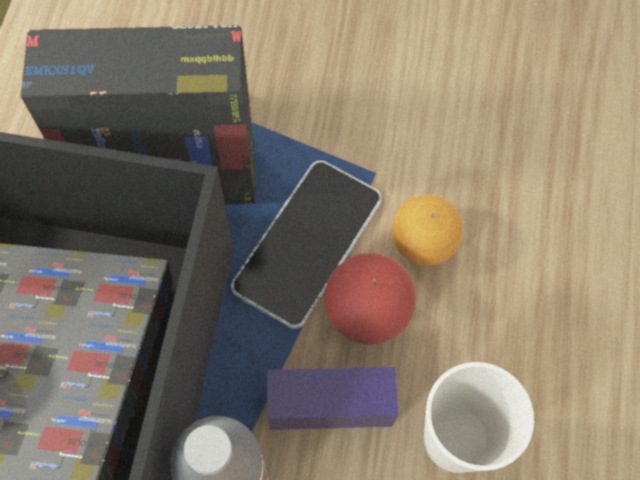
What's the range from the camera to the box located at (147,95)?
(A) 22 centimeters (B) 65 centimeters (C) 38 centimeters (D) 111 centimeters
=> (B)
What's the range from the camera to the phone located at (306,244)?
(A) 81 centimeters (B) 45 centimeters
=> (A)
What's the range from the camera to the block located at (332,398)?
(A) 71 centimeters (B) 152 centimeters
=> (A)
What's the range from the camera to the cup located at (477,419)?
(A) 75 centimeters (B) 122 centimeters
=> (A)
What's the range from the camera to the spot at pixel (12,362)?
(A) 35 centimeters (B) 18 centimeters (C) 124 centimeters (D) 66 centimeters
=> (D)
